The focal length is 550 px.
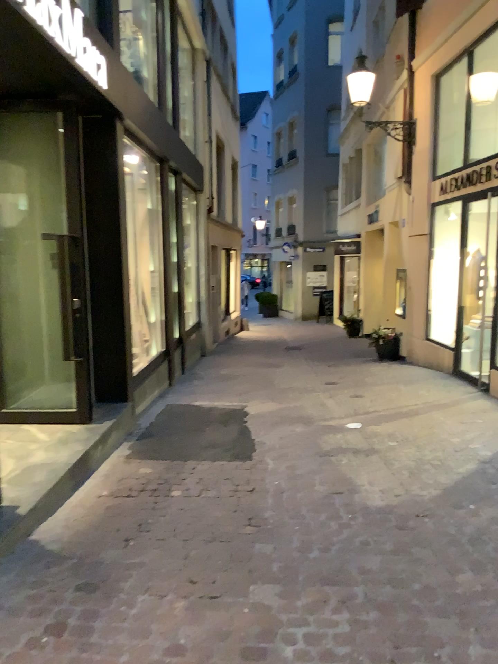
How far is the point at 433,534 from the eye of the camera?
2973 mm

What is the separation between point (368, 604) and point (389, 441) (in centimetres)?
251

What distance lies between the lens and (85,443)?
412 centimetres

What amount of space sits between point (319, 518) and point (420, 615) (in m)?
0.98

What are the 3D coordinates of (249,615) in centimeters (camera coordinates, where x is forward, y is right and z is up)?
(221, 0, -117)

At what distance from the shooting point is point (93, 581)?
2438mm

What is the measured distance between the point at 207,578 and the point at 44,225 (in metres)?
3.16

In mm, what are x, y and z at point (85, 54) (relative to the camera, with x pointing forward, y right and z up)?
(3744, -1110, 1848)

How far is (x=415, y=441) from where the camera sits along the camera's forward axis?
470 cm

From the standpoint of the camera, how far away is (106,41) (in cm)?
435

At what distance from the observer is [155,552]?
272 centimetres

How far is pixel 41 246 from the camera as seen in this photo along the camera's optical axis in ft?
14.7

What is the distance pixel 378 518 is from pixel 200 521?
103 cm

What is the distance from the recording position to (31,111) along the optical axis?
433 cm

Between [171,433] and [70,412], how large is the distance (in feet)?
2.92

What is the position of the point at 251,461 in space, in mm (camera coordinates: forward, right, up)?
(4188, 28, -1048)

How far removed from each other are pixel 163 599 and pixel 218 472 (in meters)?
1.64

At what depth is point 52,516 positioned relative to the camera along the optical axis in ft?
10.1
